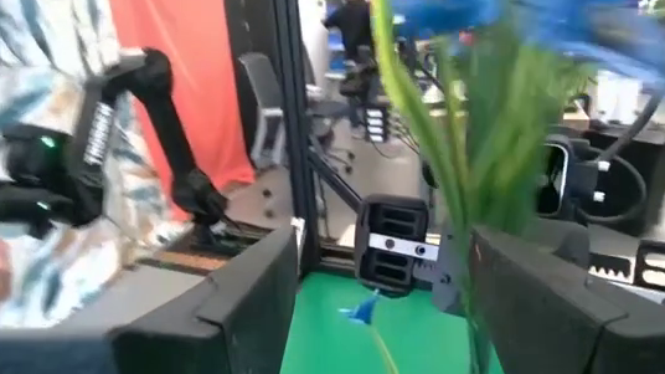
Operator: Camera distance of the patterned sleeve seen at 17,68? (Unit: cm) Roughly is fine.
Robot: Its depth is about 197 centimetres.
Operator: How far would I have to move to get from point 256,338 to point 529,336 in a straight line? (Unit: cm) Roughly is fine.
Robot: Somewhere around 5 centimetres.
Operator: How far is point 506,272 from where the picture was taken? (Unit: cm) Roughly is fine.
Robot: The depth is 8 centimetres.
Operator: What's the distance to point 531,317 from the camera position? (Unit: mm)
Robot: The camera is 75 millimetres from point 531,317.
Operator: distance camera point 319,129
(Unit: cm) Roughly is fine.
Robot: That's 280 centimetres.
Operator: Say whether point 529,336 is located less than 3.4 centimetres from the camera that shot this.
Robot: No
